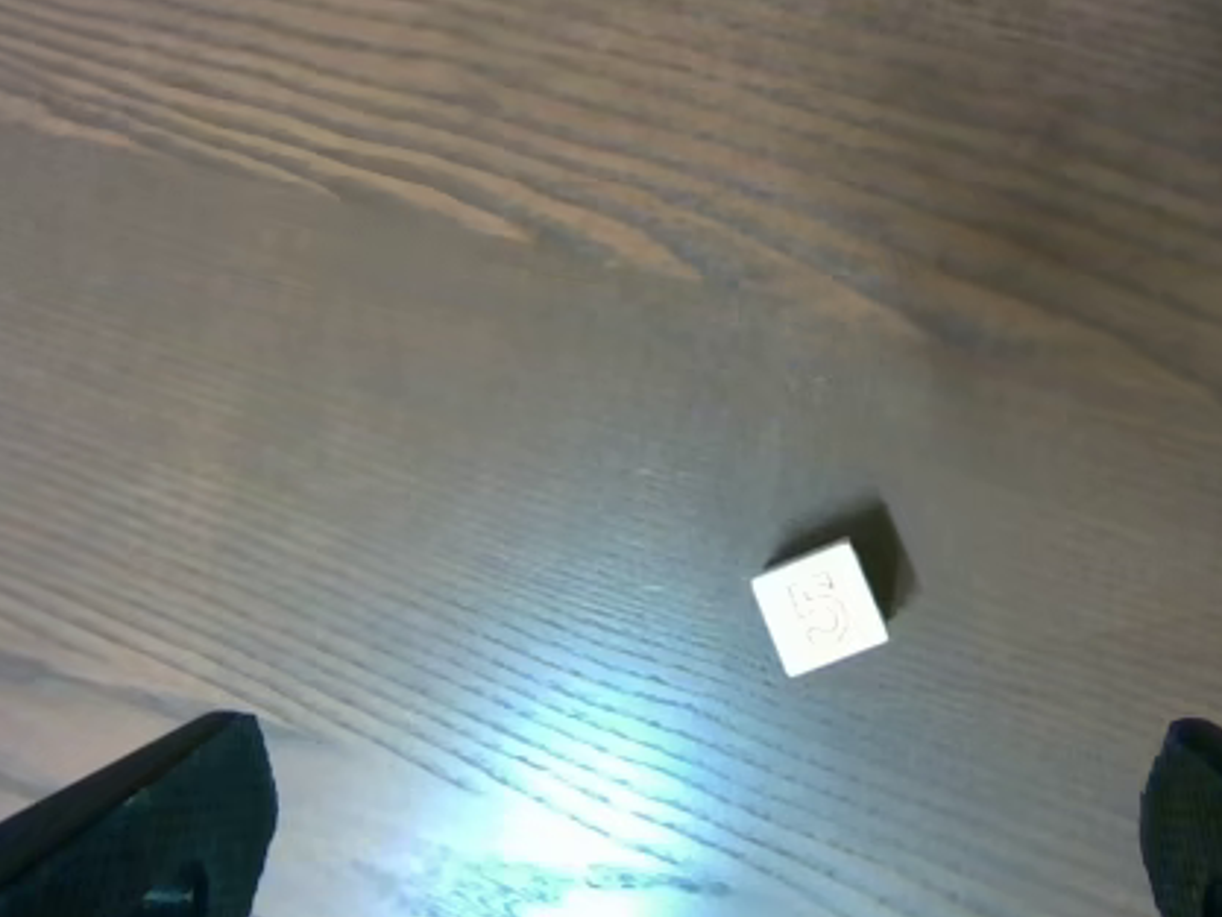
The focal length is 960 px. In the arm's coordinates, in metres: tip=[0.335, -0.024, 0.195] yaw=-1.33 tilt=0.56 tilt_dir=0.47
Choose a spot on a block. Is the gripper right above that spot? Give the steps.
Block: pixel (819, 604)
Going straight down, the gripper lands at: (784, 604)
Gap right in the picture ~ 0.010 m
Gap up in the picture ~ 0.000 m
Picture right, in the arm's axes = (cos(yaw), sin(yaw)) = (cos(-1.33), sin(-1.33)) = (0.238, -0.971)
Picture up, in the arm's axes = (-sin(yaw), cos(yaw)) = (0.971, 0.238)
Move = gap right * picture right + gap up * picture up = 0.010 * (0.238, -0.971) + 0.000 * (0.971, 0.238) = (0.002, -0.010) m
New position = tip + move = (0.335, -0.024) + (0.002, -0.010) = (0.337, -0.034) m
Length of the move = sqrt(0.002**2 + (-0.010)**2) = 0.010 m
Lined up (within 0.02 m)? 0.010 < 0.02, so yes
